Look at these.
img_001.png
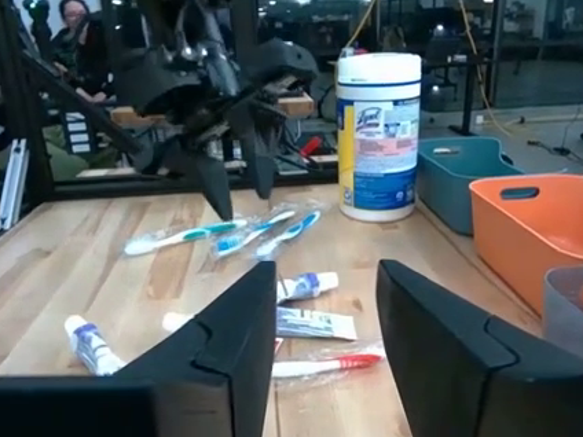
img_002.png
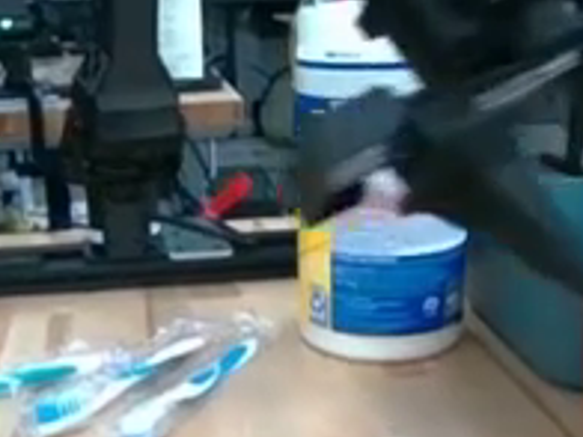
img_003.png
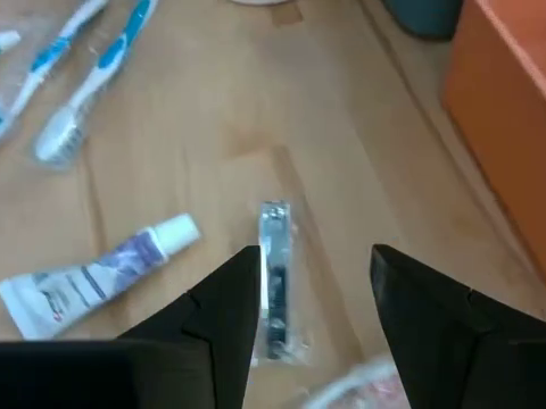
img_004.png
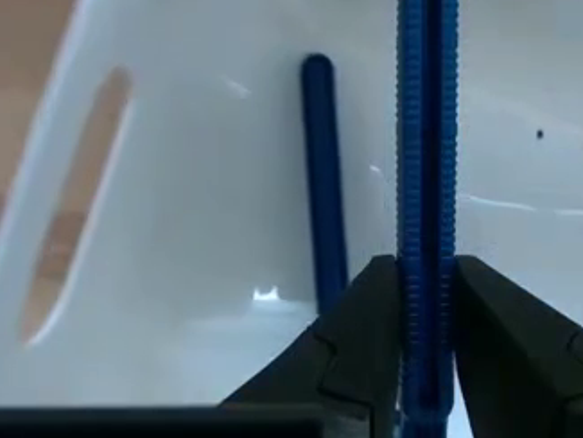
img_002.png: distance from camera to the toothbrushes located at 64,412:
20.8in.
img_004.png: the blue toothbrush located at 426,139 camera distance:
3.6in.
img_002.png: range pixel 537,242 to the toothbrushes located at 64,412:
11.9in.
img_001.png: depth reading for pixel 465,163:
27.3in.
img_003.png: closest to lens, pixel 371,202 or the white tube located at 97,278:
The white tube located at 97,278.
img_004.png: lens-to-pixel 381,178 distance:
7.2in.
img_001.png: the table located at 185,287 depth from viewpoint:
18.3in.
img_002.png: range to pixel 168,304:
28.2in.
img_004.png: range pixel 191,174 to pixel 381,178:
2.3in.
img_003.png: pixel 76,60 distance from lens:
10.3in.
